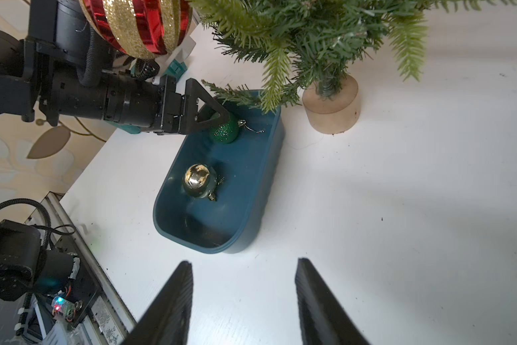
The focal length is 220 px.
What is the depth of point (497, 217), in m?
0.225
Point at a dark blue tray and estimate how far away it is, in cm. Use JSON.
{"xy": [219, 226], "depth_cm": 35.3}
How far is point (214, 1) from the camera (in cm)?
11.5
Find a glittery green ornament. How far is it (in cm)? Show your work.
Pixel: (224, 134)
Edge pixels: (213, 140), (238, 121)
Size in the image = sqrt((238 - 213)**2 + (140 - 121)**2) = 31 px
Actual size ~ 5.8 cm
Depth = focal length * actual size / size in the image = 220 * 5.8 / 31 = 41.2 cm
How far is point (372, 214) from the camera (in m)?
0.274
